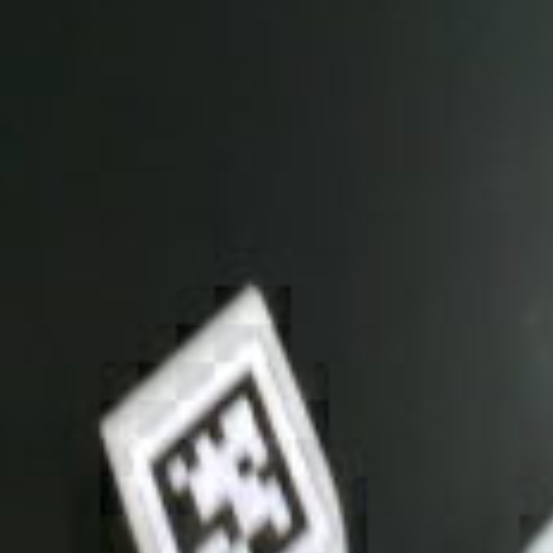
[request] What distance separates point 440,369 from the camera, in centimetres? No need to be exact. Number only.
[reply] 14
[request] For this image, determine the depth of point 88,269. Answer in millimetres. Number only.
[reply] 148
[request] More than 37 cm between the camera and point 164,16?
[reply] No
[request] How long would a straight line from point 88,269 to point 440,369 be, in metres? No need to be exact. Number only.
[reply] 0.07
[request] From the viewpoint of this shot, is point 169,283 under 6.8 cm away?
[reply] No
